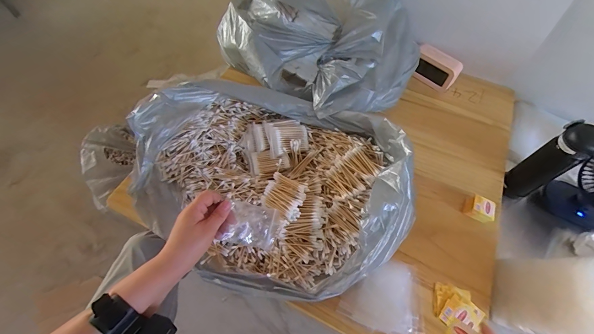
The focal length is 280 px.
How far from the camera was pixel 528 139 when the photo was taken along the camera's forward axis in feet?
2.350

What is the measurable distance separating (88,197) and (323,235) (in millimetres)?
1054

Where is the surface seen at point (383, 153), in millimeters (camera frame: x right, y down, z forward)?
(166, -25, 534)

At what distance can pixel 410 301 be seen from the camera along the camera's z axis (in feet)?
1.659

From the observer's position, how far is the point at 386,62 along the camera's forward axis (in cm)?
63.0

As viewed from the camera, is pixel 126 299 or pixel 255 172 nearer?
pixel 126 299

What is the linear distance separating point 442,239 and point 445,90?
1.425 ft

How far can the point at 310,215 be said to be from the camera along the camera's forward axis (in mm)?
476

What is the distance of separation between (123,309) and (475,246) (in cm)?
60.6

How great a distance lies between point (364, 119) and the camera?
0.540m

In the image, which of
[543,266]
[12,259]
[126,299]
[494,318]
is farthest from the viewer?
[12,259]

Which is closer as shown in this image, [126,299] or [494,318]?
[126,299]

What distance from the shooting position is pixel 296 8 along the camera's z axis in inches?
27.01

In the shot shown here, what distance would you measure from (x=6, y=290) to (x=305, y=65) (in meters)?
1.211

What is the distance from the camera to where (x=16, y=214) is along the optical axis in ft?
3.339

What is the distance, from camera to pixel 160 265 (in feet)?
1.195

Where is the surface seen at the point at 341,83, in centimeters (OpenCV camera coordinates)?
(8.9, -16.7, 55.9)

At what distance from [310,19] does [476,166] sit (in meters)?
0.541

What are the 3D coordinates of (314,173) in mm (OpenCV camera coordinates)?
(36, 13, 573)

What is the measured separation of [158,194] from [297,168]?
270 millimetres

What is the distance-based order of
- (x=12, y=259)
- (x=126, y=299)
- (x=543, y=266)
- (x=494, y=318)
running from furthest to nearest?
(x=12, y=259) → (x=494, y=318) → (x=543, y=266) → (x=126, y=299)

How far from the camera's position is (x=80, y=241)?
103.4 centimetres
